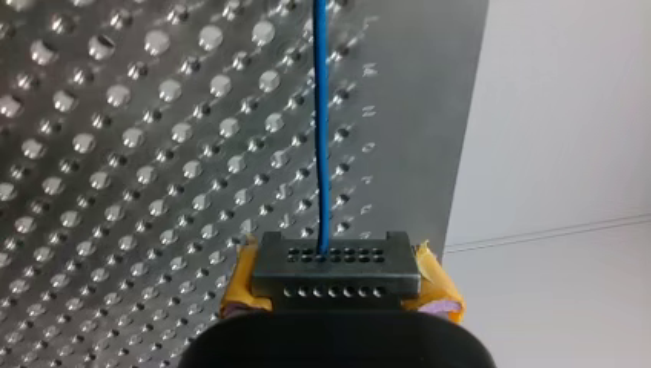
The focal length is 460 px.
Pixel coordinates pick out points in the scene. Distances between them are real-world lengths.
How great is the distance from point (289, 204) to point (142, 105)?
8.3 centimetres

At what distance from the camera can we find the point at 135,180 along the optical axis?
0.686ft

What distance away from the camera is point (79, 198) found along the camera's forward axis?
211mm

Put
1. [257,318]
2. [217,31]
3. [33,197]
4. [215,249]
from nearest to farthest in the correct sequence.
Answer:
[257,318]
[217,31]
[33,197]
[215,249]

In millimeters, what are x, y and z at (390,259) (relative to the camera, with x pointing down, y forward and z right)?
(16, 116, 16)

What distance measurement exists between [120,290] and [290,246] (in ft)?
0.555

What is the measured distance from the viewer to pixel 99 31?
0.548 feet

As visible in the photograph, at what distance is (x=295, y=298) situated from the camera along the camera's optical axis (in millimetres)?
113

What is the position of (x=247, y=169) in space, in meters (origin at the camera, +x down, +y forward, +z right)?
(-0.013, 0.216, -0.037)

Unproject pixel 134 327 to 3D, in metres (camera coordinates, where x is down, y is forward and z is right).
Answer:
(0.077, 0.273, -0.114)

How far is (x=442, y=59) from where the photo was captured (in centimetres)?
19.8

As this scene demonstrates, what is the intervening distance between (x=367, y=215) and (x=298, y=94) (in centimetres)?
8.2

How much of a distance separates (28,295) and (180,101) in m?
0.143

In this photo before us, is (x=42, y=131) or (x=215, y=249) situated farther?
(x=215, y=249)

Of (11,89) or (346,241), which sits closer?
(346,241)

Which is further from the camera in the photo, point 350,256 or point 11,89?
point 11,89

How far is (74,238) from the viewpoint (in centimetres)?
22.4

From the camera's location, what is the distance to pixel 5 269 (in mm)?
229

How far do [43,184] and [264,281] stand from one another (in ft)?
0.475

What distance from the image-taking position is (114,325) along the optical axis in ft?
0.885

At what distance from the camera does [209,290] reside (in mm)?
264

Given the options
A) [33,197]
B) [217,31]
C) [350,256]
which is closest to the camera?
[350,256]

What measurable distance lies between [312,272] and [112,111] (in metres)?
0.124
